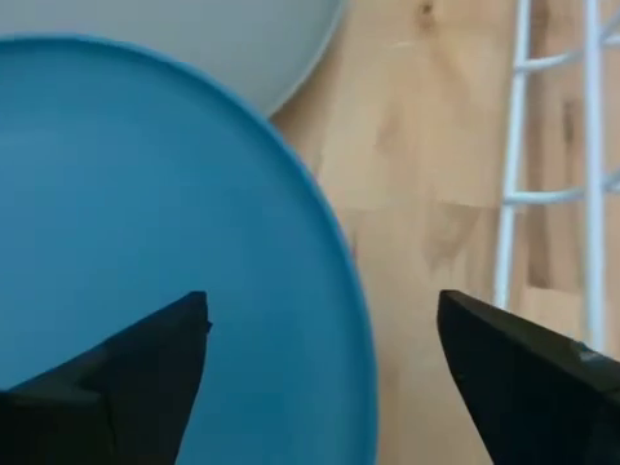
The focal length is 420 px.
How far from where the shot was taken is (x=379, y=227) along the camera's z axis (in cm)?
18.2

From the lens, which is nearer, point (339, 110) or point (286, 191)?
point (286, 191)

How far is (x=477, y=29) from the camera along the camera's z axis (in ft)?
0.718

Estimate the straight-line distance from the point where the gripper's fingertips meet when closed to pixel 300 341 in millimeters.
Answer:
40

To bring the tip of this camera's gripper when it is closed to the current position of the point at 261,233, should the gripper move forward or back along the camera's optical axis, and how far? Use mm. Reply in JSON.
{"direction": "forward", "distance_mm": 43}

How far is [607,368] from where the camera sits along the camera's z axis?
2.62 inches

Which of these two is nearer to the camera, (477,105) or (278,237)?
(278,237)

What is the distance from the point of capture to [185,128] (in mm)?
159

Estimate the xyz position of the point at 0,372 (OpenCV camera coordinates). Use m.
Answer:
(-0.117, 0.053, 0.147)

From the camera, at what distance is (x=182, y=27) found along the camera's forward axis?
0.224 meters

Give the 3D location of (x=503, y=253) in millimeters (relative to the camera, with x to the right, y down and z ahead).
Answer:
(79, 9, 175)

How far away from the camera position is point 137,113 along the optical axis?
161 mm

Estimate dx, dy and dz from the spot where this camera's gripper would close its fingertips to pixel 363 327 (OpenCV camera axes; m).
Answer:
(0.014, 0.013, 0.030)

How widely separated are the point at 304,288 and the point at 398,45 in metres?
0.144

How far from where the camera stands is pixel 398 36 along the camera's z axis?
21.8cm

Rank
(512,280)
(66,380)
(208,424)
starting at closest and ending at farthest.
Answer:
(66,380) < (208,424) < (512,280)

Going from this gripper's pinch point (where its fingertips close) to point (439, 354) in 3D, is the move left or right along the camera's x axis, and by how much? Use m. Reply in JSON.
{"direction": "right", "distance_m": 0.047}

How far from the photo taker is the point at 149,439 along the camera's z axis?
7.0 centimetres

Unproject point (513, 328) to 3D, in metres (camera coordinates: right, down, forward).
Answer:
(0.039, 0.019, 0.082)

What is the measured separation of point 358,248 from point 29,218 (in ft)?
0.451

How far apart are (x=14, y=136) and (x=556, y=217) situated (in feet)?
0.757

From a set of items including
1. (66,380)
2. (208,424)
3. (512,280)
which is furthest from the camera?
(512,280)

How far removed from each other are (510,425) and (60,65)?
191 mm

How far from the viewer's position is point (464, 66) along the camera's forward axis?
0.211 meters

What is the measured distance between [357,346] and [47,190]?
0.453 feet

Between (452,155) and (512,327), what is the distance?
0.126 metres
